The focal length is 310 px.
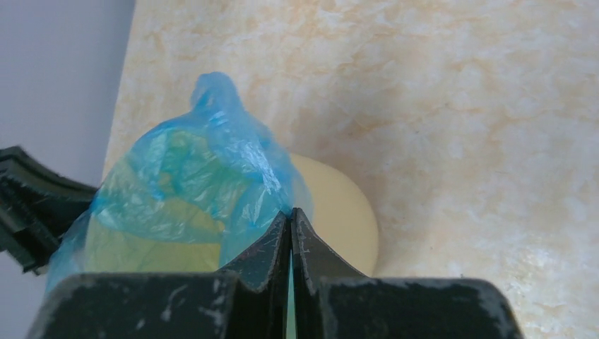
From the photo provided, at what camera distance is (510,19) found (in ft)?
1.128

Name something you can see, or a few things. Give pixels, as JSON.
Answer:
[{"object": "bin", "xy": [340, 212]}]

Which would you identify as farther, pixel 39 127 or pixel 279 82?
pixel 39 127

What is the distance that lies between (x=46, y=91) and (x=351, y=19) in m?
0.611

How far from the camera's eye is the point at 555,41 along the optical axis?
32.5 cm

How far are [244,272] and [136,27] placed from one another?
0.749 metres

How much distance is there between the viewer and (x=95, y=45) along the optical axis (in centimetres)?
66.1

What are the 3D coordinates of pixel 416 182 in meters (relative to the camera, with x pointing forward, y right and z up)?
(0.385, 0.147, -0.014)

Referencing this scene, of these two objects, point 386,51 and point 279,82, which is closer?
point 386,51

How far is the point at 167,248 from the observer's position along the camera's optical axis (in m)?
0.290

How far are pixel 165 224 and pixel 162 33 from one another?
494mm

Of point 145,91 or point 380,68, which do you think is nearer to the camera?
point 380,68

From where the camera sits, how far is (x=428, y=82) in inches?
15.03

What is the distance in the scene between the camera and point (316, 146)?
17.67 inches

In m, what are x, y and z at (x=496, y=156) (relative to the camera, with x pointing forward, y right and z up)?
(0.346, 0.225, 0.017)

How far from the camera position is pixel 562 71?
32.1cm

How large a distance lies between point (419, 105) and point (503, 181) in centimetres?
13.0

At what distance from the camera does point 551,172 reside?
12.70 inches
